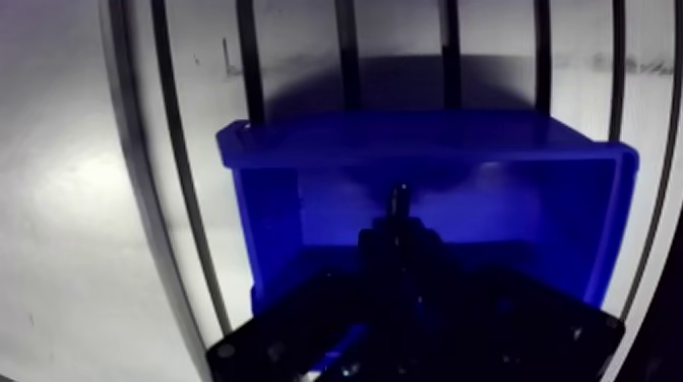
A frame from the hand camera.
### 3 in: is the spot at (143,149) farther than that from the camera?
yes

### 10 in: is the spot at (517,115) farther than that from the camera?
no

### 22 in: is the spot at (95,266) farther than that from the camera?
no

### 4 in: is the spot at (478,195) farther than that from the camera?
yes

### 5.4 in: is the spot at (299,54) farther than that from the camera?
yes

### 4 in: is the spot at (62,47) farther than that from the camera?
yes

